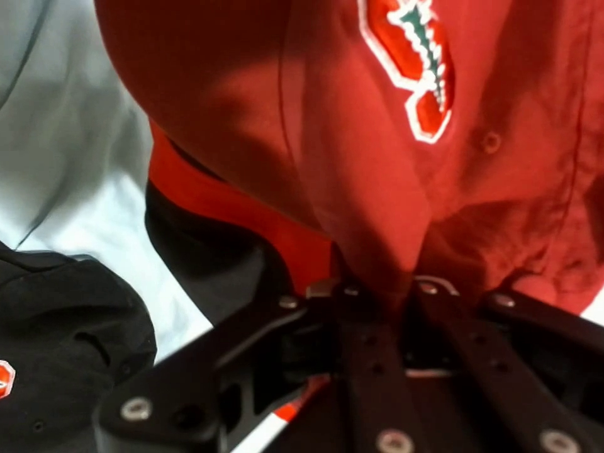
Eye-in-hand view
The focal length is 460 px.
Question: Would point column 83, row 280 be farther from the viewpoint than point column 548, row 310?
Answer: Yes

Question: Depth estimate for point column 138, row 344, please. Roughly is fine.
Answer: ~395 millimeters

Question: In this picture, how far from the camera is point column 12, row 233? Roughly is fine.
Answer: ~357 millimeters

